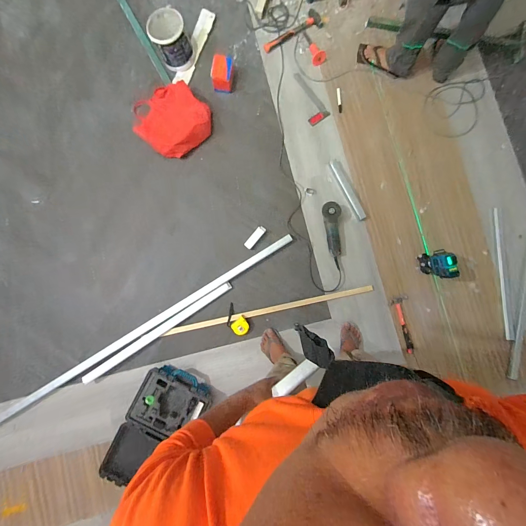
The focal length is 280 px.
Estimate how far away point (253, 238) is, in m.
1.432
